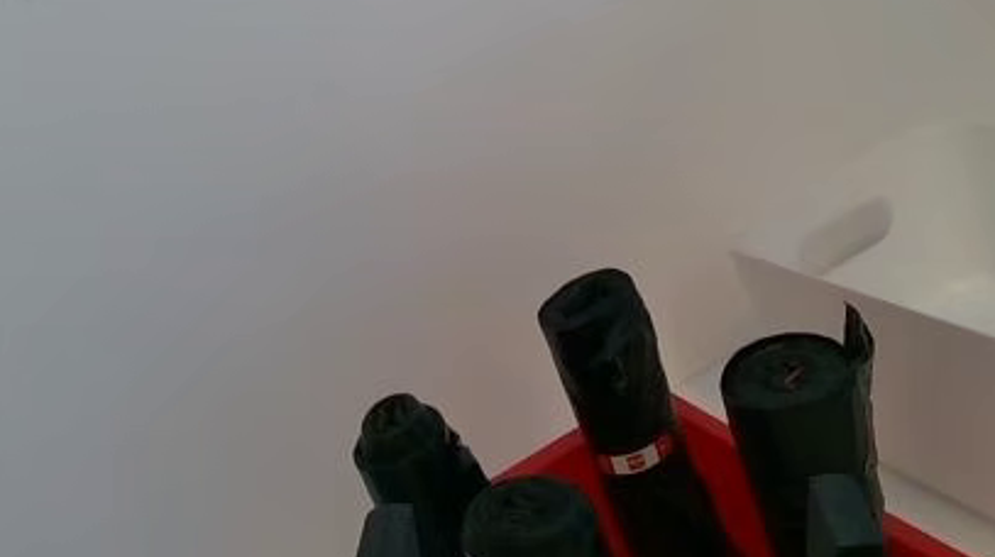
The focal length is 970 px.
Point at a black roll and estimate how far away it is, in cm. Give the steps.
Location: (600, 331)
Edges: (595, 452), (677, 420)
Size in the image = √((677 − 595)² + (452 − 420)²) = 88 px
True size ≈ 3.8 cm
Depth = focal length × true size / size in the image = 970 × 3.8 / 88 = 41.9 cm
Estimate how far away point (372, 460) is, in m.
0.355
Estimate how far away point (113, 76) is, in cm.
44.4
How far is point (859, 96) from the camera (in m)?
0.666
